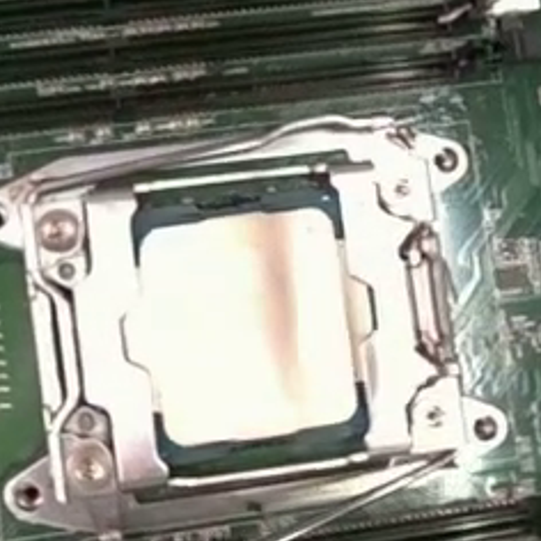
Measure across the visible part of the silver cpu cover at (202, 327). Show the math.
True span ≈ 8.3 cm
Endpoints: (38, 353), (448, 290)
Apparent span = √((448 − 38)² + (353 − 290)²) = 415 px
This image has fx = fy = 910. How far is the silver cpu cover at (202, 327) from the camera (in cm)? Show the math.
Depth = focal length × true span ÷ apparent span = 910 × 8.3 ÷ 415 = 18.2 cm
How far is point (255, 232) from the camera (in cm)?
17.8
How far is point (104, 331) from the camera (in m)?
0.18
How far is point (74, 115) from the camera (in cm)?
18.1
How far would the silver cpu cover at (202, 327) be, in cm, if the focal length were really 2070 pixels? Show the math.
Depth = focal length × true span ÷ apparent span = 2070 × 8.3 ÷ 415 = 41.4 cm
